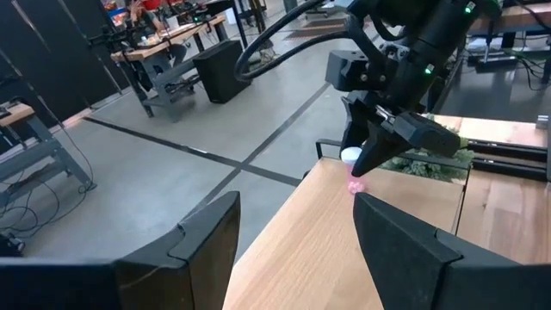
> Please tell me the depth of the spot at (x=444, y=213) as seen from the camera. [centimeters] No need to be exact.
31 centimeters.
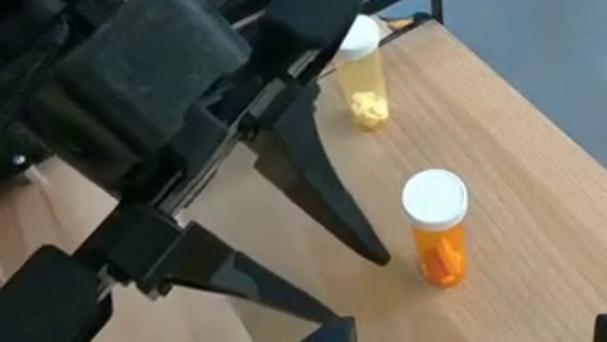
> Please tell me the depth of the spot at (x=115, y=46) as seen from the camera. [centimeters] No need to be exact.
18 centimeters.
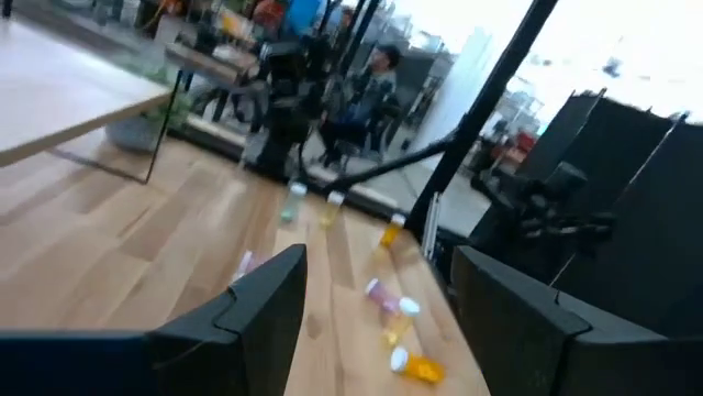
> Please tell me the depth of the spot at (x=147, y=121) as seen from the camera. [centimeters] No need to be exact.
57 centimeters.
